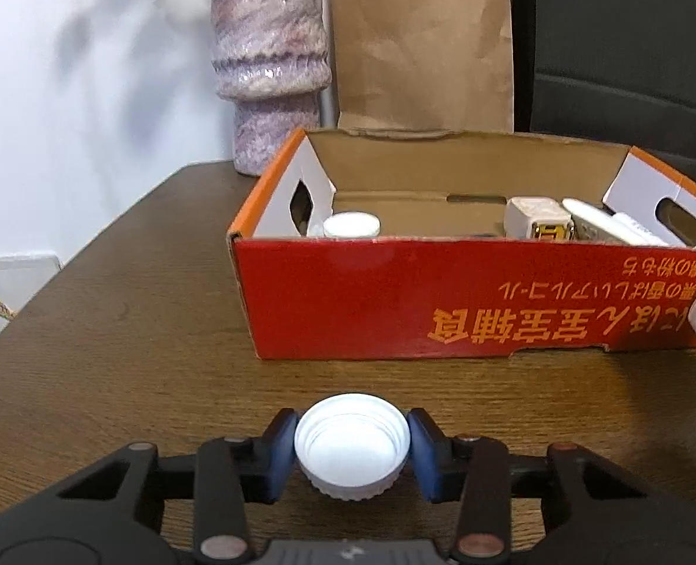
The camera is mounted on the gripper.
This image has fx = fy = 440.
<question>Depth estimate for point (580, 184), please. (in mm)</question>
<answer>approximately 388 millimetres</answer>
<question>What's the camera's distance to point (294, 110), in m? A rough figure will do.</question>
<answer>approximately 0.46 metres</answer>
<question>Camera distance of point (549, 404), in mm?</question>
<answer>approximately 188 millimetres</answer>
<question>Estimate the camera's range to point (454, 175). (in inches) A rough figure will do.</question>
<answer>approximately 16 inches</answer>
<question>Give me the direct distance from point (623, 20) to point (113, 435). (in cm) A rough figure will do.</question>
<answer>approximately 57 centimetres</answer>
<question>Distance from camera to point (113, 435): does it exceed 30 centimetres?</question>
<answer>no</answer>
